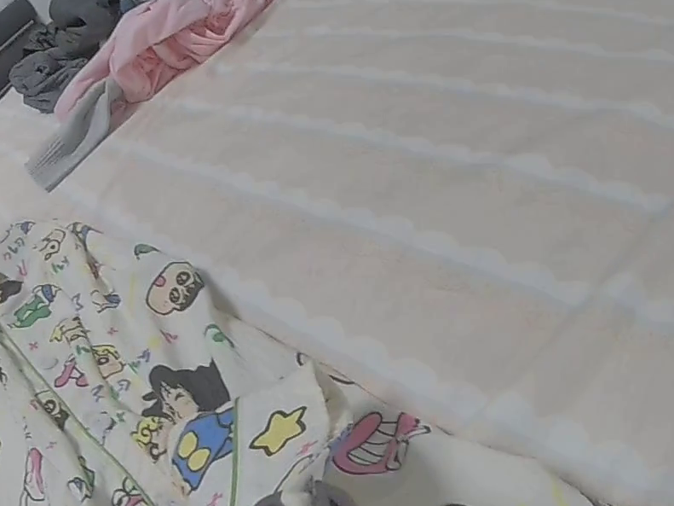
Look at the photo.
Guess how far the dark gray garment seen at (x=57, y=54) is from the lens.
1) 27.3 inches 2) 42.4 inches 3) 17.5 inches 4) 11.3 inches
1) 27.3 inches
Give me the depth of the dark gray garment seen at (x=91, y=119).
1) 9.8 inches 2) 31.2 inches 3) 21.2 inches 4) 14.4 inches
3) 21.2 inches
